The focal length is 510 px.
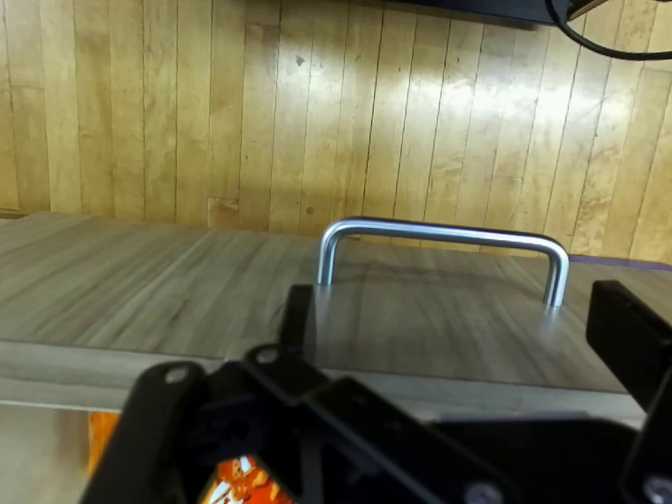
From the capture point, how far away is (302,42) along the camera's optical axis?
0.871 m

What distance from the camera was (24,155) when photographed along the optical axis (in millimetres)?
921

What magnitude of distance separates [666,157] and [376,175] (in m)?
0.509

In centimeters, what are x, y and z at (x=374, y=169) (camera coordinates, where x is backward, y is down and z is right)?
(-90.3, -14.5, 6.9)

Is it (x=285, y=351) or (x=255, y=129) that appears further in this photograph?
(x=255, y=129)

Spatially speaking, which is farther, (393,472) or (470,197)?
(470,197)

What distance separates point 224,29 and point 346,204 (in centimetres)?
35.9

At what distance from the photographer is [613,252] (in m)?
0.933

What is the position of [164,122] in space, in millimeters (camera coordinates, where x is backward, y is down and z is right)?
(-902, -224, -296)

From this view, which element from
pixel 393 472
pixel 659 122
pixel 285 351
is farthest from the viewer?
pixel 659 122

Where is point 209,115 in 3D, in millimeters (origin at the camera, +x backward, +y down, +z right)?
(-897, -236, -218)

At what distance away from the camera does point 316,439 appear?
93mm

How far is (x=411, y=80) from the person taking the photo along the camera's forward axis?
0.871 meters

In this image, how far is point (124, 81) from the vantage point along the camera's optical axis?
0.893 metres

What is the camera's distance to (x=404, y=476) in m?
0.073

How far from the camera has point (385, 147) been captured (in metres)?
0.894

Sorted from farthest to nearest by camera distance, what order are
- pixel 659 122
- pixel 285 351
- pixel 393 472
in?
pixel 659 122, pixel 285 351, pixel 393 472

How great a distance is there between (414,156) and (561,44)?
12.00 inches

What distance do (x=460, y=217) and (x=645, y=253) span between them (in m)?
0.355

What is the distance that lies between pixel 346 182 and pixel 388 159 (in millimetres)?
85

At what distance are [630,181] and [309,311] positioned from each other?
934 mm

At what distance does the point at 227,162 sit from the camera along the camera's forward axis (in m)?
0.910
